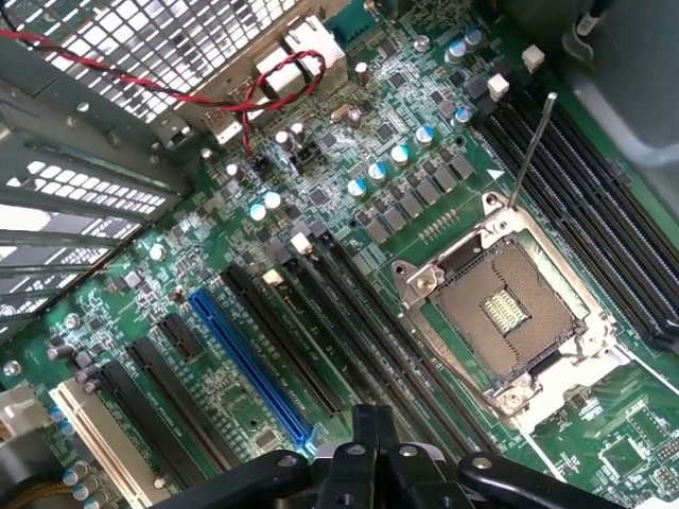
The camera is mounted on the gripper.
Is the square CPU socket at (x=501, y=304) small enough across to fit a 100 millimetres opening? yes
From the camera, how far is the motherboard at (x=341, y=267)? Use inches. It's about 8.2 inches away.
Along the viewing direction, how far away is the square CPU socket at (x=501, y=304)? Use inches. Looks like 8.1 inches.
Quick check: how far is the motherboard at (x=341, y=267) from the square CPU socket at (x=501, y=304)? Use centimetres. Estimated: 8.2 centimetres.
